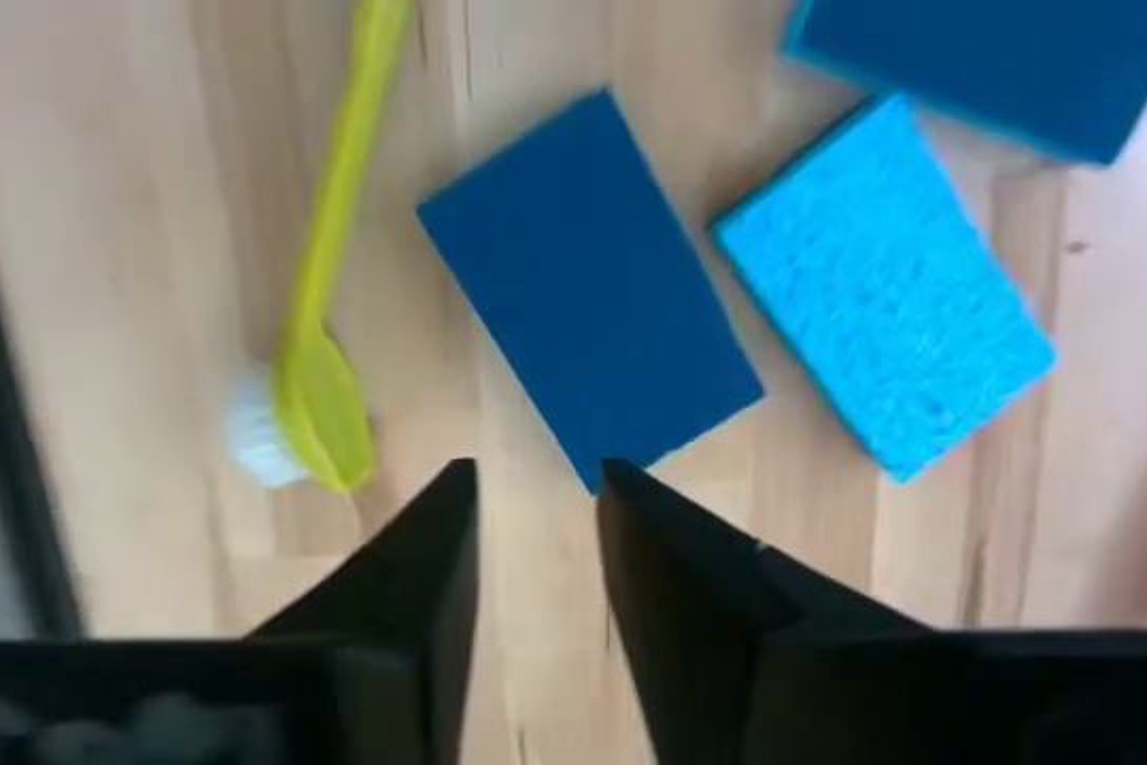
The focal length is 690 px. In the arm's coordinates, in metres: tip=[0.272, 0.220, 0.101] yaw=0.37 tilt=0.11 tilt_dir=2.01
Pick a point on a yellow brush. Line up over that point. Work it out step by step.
Yellow brush: pixel (321, 400)
Spot straight below the gripper: (525, 358)
Offset right in the picture ≈ -0.057 m
Offset up in the picture ≈ -0.009 m
Picture right, in the arm's axes = (cos(yaw), sin(yaw)) = (cos(0.37), sin(0.37)) = (0.932, 0.362)
Picture up, in the arm's axes = (-sin(yaw), cos(yaw)) = (-0.362, 0.932)
Move = offset right · picture right + offset up · picture up = -0.057 · (0.932, 0.362) + (-0.009) · (-0.362, 0.932) = (-0.050, -0.029) m
Goal = tip + move = (0.272, 0.220) + (-0.050, -0.029) = (0.222, 0.191) m
Length of the move = √((-0.050)² + (-0.029)²) = 0.058 m
Already lined up (within 0.02 m)? 0.058 ≥ 0.02, so no
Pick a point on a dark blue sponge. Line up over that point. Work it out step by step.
Dark blue sponge: pixel (587, 287)
Spot straight below the gripper: (525, 358)
Offset right in the picture ≈ 0.018 m
Offset up in the picture ≈ 0.021 m
Picture right, in the arm's axes = (cos(yaw), sin(yaw)) = (cos(0.37), sin(0.37)) = (0.932, 0.362)
Picture up, in the arm's axes = (-sin(yaw), cos(yaw)) = (-0.362, 0.932)
Move = offset right · picture right + offset up · picture up = 0.018 · (0.932, 0.362) + 0.021 · (-0.362, 0.932) = (0.009, 0.026) m
Goal = tip + move = (0.272, 0.220) + (0.009, 0.026) = (0.281, 0.246) m
Length of the move = √(0.009² + 0.026²) = 0.028 m
Already lined up (within 0.02 m)? 0.028 ≥ 0.02, so no
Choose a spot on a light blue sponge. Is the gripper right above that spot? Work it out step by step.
Light blue sponge: pixel (884, 277)
Spot straight below the gripper: (525, 358)
Offset right in the picture ≈ 0.107 m
Offset up in the picture ≈ 0.025 m
Picture right, in the arm's axes = (cos(yaw), sin(yaw)) = (cos(0.37), sin(0.37)) = (0.932, 0.362)
Picture up, in the arm's axes = (-sin(yaw), cos(yaw)) = (-0.362, 0.932)
Move = offset right · picture right + offset up · picture up = 0.107 · (0.932, 0.362) + 0.025 · (-0.362, 0.932) = (0.091, 0.062) m
Goal = tip + move = (0.272, 0.220) + (0.091, 0.062) = (0.363, 0.282) m
Length of the move = √(0.091² + 0.062²) = 0.110 m
Lined up (within 0.02 m)? 0.110 ≥ 0.02, so no
